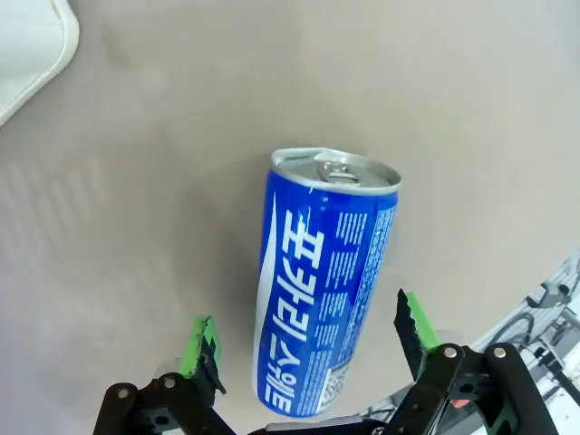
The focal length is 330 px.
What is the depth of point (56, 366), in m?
0.167
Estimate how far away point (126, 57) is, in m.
0.111
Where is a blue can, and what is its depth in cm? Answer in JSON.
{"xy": [321, 282], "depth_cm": 11.8}
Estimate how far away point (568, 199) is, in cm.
22.8
